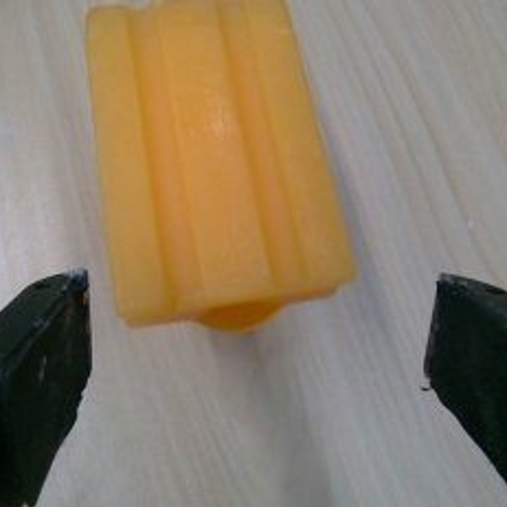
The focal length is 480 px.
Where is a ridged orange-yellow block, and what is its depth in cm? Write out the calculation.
Location: (227, 235)
Opposite edges: (102, 175), (324, 152)
Apparent size = sqrt((324 - 102)^2 + (175 - 152)^2) = 223 px
Actual size ≈ 6.9 cm
Distance = focal length * actual size / apparent size = 480 * 6.9 / 223 = 14.9 cm
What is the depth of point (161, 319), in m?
0.141
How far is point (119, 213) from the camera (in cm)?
14.0
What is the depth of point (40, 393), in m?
0.073
